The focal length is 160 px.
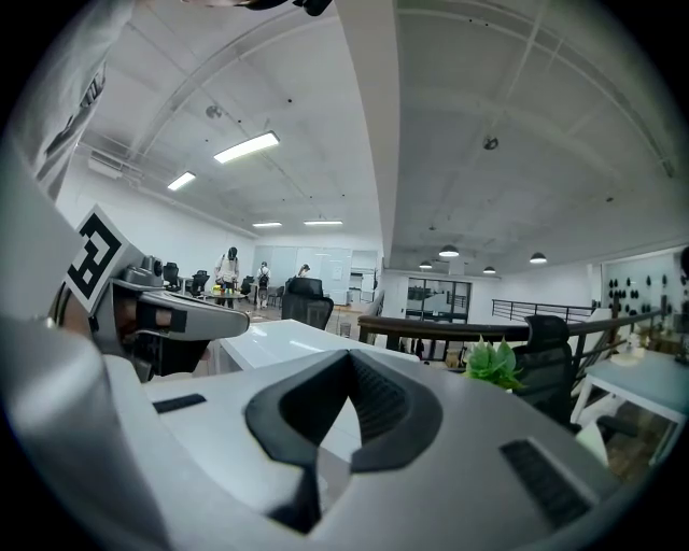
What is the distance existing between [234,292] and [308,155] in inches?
117.77

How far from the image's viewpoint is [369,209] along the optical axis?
4588 millimetres

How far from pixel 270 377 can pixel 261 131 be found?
11.366 ft

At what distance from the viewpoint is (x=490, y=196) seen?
8.355 feet

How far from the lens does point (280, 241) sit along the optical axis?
550.7 centimetres

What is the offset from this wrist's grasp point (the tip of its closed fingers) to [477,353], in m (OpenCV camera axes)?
(0.320, 0.155, 0.199)

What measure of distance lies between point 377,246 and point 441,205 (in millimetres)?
2239

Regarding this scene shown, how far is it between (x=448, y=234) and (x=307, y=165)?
4190mm

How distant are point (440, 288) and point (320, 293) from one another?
4887 millimetres

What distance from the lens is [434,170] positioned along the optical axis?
7.960ft

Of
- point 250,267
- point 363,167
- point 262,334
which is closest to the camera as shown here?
point 262,334

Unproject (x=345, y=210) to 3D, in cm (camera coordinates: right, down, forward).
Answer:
(-11.0, -180.5, 487.5)

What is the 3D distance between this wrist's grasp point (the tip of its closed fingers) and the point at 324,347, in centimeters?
28.1

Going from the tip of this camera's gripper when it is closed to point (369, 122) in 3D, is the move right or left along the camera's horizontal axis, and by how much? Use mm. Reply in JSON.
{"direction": "right", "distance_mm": 136}

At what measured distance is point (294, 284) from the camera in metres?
1.45

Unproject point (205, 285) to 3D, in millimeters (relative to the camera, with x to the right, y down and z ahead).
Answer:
(-4152, 506, 3778)

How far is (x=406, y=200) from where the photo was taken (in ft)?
11.35

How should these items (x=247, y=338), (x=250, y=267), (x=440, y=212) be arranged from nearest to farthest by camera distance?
(x=247, y=338), (x=440, y=212), (x=250, y=267)

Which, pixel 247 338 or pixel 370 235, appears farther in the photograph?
pixel 370 235

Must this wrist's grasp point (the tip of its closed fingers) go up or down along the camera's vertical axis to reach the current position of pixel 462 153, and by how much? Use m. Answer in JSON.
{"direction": "up", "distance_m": 1.850}

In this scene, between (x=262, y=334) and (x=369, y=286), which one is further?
(x=369, y=286)

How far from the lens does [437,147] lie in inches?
77.21

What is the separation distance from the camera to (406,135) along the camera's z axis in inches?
74.16

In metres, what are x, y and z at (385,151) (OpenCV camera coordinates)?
(0.271, -0.852, 1.014)

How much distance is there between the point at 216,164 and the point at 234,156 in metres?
1.92

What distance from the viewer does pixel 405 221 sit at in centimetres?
428.4
